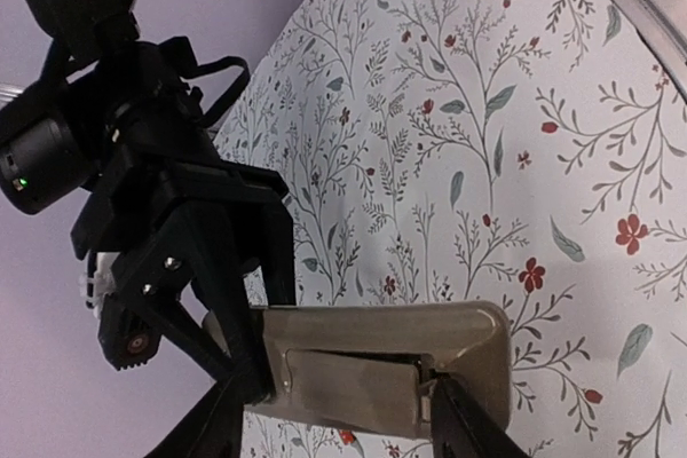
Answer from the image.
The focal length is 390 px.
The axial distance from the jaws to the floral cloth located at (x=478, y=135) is 18.3 cm.
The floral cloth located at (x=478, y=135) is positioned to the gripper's right.
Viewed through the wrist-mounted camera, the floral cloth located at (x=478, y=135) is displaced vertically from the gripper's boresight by 2.1 cm up.
